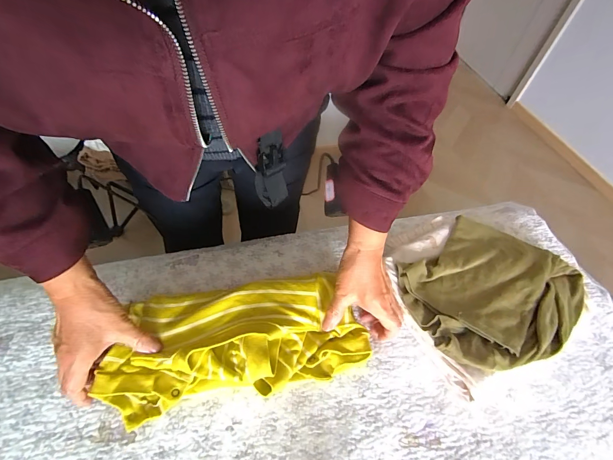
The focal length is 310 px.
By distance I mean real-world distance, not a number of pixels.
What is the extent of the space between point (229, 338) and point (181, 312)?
89mm

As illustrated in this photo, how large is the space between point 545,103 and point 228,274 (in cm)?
211.9

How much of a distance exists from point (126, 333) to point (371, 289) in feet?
0.96

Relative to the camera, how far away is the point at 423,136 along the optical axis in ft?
1.05

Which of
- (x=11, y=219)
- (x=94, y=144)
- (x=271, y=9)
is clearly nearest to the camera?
(x=271, y=9)

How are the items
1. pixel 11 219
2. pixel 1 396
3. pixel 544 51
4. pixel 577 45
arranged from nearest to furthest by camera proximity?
1. pixel 11 219
2. pixel 1 396
3. pixel 577 45
4. pixel 544 51

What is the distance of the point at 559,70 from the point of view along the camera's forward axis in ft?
5.47

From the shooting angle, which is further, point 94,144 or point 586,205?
point 586,205

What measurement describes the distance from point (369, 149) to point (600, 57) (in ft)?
6.21

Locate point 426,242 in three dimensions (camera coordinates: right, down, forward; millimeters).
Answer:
(192, 21, 495)

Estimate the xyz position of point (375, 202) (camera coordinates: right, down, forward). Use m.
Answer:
(0.079, -0.031, 0.352)

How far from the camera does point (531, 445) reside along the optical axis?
38.2cm

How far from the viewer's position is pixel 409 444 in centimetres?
37.2

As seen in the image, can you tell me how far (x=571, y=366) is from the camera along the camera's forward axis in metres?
0.44

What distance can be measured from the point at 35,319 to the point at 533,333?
0.69 metres

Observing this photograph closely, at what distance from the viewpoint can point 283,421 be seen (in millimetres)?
382

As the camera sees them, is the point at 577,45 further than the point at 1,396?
Yes

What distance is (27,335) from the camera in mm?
426

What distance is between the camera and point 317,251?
531 mm

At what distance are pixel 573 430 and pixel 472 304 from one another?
19.2 centimetres

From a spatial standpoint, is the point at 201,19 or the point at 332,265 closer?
the point at 201,19

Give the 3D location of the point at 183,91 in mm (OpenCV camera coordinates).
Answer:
(-77, -87, 193)

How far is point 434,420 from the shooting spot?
0.39m
